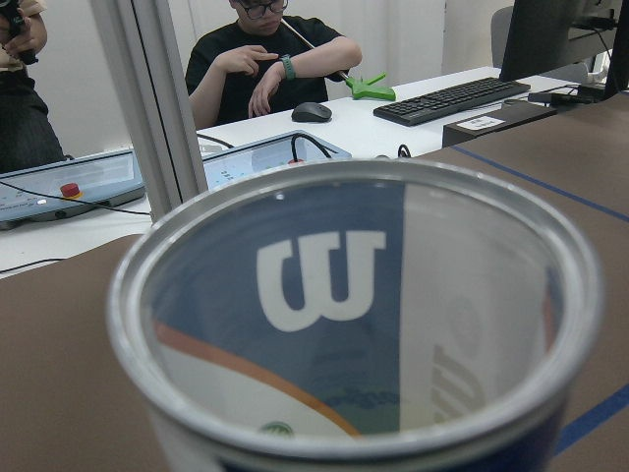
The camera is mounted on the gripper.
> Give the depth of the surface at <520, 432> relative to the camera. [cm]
8 centimetres
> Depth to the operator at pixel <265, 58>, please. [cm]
133 centimetres
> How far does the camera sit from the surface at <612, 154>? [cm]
61 centimetres
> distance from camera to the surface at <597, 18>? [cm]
94 centimetres
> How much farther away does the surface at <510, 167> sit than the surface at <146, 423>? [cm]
30 centimetres
